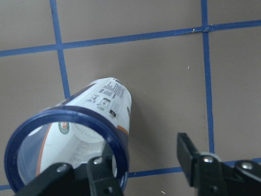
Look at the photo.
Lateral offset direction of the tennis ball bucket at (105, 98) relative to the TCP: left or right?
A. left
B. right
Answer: A. left
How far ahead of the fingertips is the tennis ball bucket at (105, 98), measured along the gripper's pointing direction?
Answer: 1.3cm
